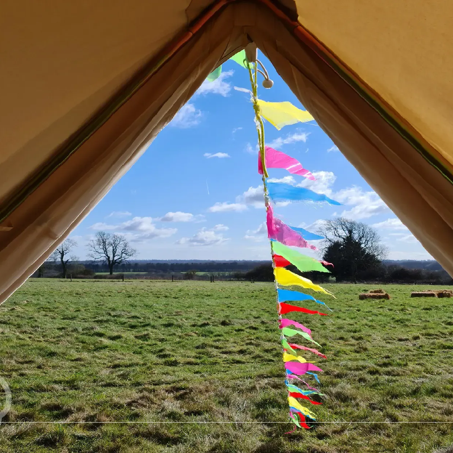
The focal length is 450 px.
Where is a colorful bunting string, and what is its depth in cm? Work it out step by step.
Pixel: (285, 251)
Endpoints: (243, 54), (309, 427)
Size in pixels = √((309 - 243)² + (427 - 54)²) = 379 px
Real size ≈ 250.0 cm
Distance from the camera = focal length × real size / size in pixels = 450 × 250.0 / 379 = 296.8 cm
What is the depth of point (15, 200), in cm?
200.0
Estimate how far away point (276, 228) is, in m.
3.019
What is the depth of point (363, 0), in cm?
176.4
